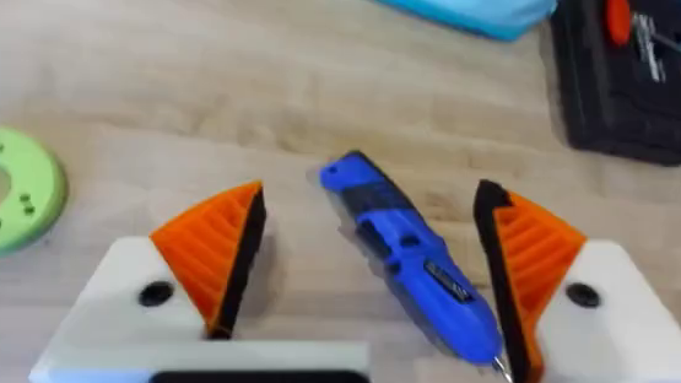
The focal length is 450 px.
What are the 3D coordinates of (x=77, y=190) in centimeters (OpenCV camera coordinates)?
(-18.8, -0.1, 33.1)

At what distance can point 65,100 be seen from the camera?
0.346 metres

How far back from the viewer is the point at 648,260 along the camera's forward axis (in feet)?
1.541

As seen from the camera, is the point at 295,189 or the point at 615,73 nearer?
the point at 295,189

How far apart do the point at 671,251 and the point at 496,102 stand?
0.844 ft

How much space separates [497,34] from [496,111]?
92 mm

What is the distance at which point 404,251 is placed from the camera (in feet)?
1.148

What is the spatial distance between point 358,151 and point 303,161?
5.0 cm

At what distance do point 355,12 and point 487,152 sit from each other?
0.645 feet

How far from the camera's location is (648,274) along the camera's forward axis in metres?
0.464

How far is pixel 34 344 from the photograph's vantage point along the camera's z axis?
0.979 feet

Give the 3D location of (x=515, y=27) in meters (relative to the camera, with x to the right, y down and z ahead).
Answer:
(0.193, -0.181, 0.479)

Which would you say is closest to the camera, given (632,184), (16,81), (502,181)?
(16,81)

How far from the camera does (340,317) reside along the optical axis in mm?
359

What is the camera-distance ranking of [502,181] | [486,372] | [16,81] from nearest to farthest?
[16,81] < [486,372] < [502,181]

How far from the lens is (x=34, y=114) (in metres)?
0.337

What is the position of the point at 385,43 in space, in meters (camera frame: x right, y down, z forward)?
(0.046, -0.151, 0.451)

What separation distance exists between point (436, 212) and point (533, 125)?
0.541ft

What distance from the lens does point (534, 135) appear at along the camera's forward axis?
472mm

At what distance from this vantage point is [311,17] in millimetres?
434

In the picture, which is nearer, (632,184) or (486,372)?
(486,372)

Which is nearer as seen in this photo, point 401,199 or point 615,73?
point 401,199

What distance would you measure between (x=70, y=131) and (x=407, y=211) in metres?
0.263
